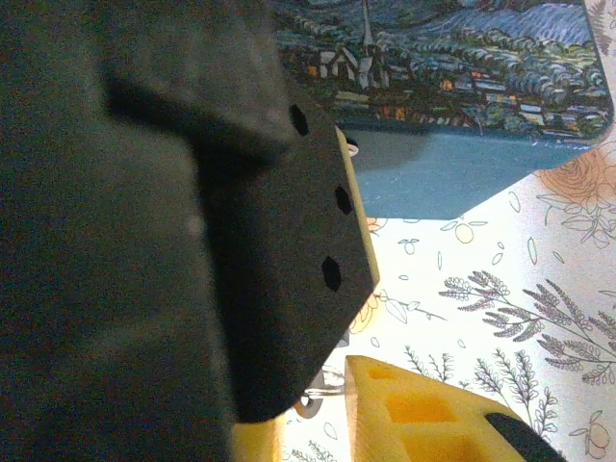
the black block at (289, 260) sideways distance from gripper - Left 4 mm
Fingers up or down in cam image for the black block at (289, 260) - Up
measured depth of the black block at (289, 260) - 53 mm
